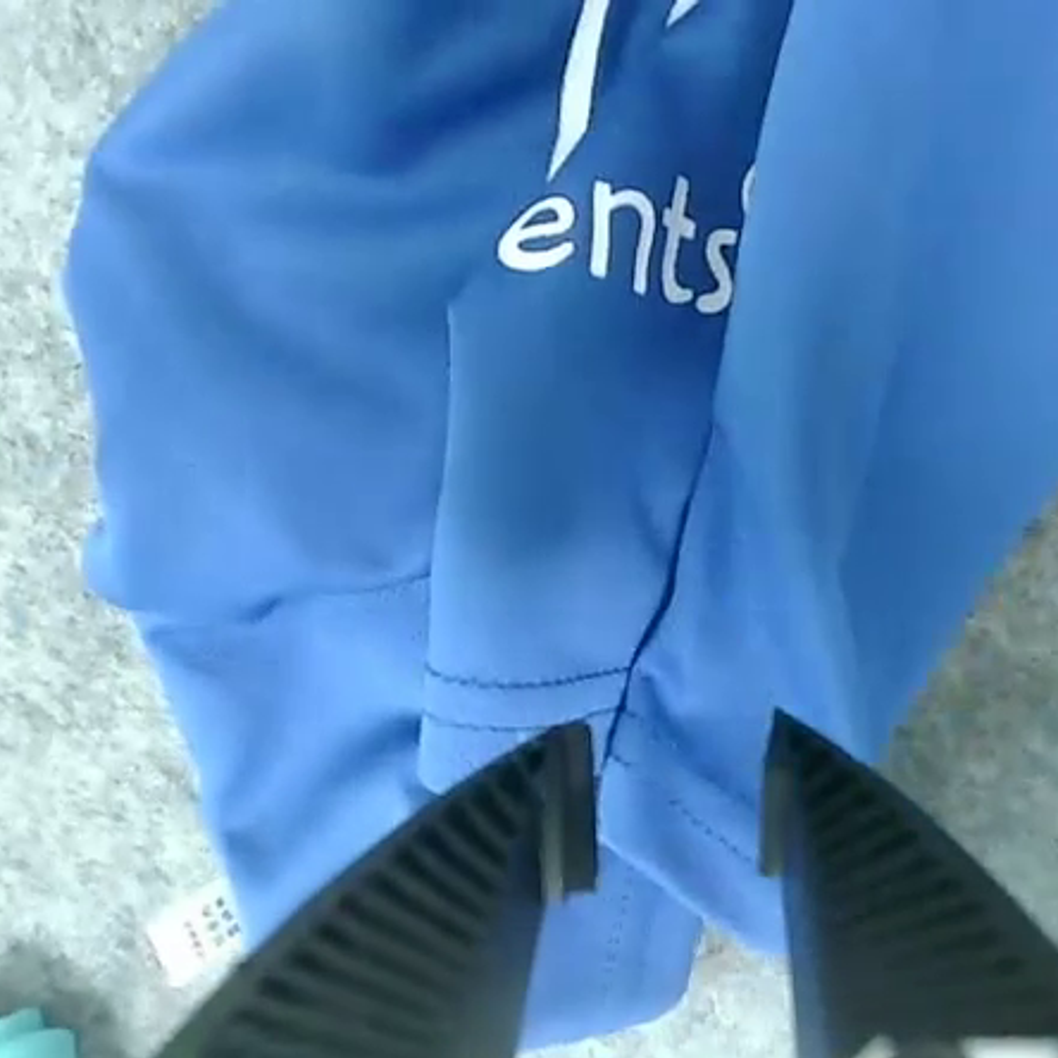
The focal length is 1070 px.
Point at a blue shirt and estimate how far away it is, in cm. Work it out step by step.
Pixel: (615, 363)
Endpoints: (101, 523), (1025, 523)
Size in pixels = 1025 - 101 = 924 px
True size ≈ 15.1 cm
Distance = focal length · true size / size in pixels = 1070 · 15.1 / 924 = 17.5 cm
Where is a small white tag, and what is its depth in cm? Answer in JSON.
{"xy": [196, 935], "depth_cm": 22.7}
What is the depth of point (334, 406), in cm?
17.6
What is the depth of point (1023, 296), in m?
0.169
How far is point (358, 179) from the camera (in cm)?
17.0
